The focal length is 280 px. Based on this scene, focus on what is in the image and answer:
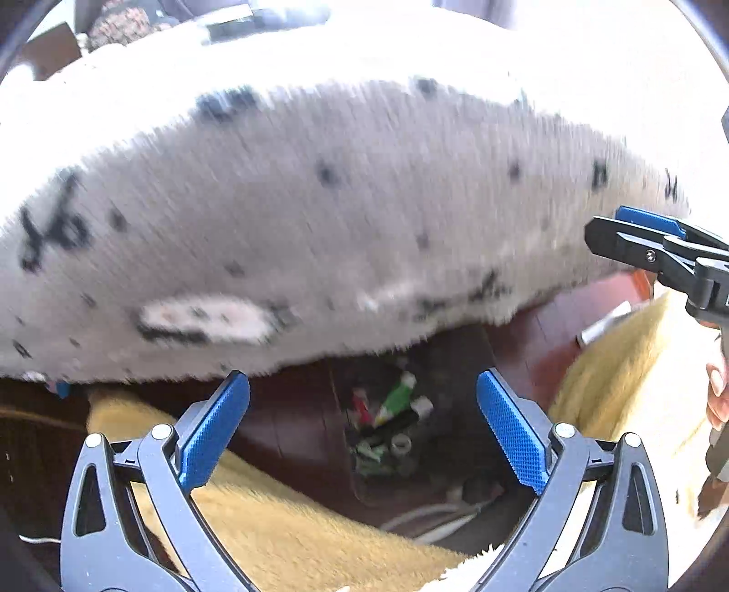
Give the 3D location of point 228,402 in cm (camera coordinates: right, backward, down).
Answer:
(-5.1, -9.0, 4.1)

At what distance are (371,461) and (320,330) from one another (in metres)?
0.320

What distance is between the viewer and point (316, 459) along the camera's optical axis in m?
0.414

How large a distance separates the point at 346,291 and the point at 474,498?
436 mm

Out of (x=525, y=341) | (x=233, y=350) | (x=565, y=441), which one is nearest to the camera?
(x=565, y=441)

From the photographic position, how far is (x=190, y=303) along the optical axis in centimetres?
13.4

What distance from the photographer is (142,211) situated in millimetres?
92

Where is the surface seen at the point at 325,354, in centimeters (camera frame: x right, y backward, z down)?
(-3.5, -23.9, 5.3)

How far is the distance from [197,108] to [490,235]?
17.3 centimetres

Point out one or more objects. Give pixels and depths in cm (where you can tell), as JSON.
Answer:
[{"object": "yellow fluffy rug", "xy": [282, 514]}, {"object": "trash", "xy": [391, 423], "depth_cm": 42.9}, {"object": "dark brown floor", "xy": [291, 423], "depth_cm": 44.7}]

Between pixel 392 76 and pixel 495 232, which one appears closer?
pixel 392 76

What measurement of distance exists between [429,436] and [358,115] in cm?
46.0

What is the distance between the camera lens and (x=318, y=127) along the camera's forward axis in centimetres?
9.9

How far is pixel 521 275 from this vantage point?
21.2 cm

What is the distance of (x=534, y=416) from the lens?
73mm

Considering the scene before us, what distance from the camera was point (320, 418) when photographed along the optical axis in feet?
1.488

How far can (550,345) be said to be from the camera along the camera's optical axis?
59.0cm

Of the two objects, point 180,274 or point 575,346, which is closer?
point 180,274
